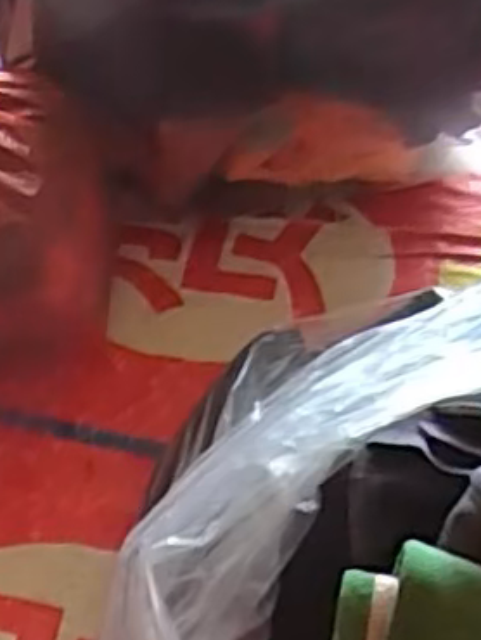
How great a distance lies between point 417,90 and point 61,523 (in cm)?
56.0

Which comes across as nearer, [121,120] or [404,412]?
[404,412]

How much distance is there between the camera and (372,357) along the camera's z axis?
661 mm

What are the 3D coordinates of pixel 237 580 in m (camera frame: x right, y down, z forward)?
(-0.002, 0.151, 0.613)

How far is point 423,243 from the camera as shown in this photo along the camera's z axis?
3.695ft

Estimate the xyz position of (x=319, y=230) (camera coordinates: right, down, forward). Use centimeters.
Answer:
(8.6, -9.8, 113.5)

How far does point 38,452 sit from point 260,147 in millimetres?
383

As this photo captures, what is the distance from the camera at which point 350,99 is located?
41.79 inches

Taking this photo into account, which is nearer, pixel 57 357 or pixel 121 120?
pixel 57 357

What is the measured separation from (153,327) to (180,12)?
31.6cm

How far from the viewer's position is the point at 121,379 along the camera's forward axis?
98.4 cm

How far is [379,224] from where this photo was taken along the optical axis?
1146 mm

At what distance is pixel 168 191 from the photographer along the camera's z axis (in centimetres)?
107.6

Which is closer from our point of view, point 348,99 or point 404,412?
point 404,412

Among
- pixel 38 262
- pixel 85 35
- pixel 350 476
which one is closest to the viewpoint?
pixel 350 476

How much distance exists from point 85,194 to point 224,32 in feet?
0.81

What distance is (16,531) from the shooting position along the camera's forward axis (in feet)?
2.94

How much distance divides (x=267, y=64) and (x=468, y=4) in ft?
0.66

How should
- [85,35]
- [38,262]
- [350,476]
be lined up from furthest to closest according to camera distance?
[85,35], [38,262], [350,476]

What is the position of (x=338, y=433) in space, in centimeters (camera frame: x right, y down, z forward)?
(5.6, 6.5, 60.8)

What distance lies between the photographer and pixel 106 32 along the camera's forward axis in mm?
978

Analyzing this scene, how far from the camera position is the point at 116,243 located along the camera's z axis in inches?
43.54

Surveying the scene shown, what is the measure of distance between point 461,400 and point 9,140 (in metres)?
0.46
